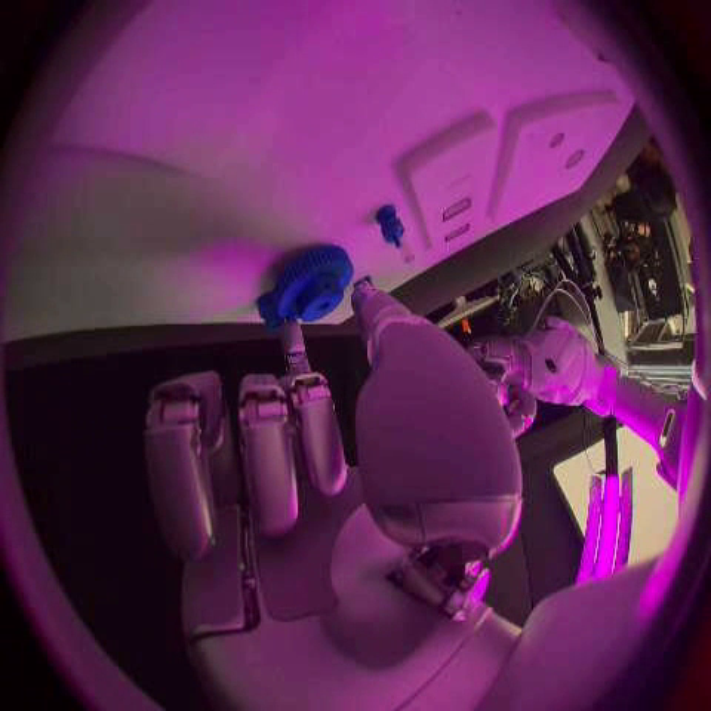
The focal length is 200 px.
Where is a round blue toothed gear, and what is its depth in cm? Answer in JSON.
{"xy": [307, 280], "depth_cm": 12.6}
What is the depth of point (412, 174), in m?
0.080
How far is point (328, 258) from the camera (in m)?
0.123
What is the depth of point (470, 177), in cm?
8.7
